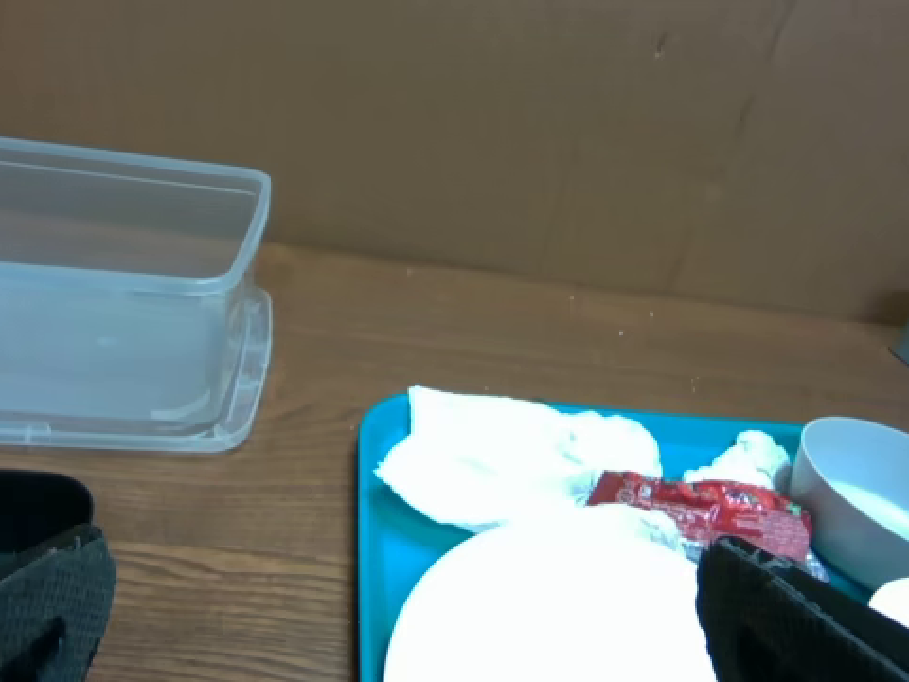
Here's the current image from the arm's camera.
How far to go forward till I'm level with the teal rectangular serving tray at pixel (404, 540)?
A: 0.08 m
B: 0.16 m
B
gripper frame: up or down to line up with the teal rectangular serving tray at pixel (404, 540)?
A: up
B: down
B
